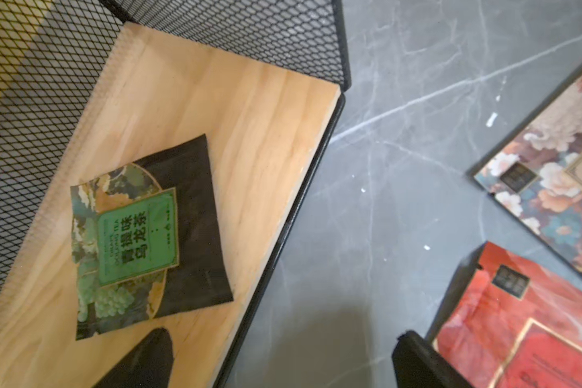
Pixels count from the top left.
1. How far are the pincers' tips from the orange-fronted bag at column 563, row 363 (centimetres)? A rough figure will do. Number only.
10
